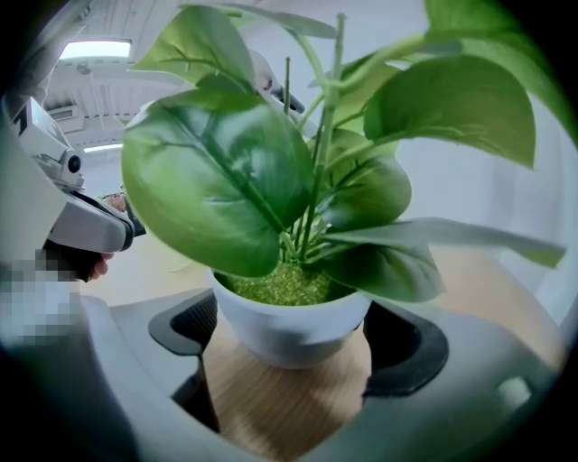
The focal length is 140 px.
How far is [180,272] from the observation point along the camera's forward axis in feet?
0.514

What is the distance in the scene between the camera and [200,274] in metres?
0.156

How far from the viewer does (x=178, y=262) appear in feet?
0.600

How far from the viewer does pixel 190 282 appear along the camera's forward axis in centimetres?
13.9

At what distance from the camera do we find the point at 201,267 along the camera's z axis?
17.2cm

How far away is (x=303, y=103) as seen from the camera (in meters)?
0.493
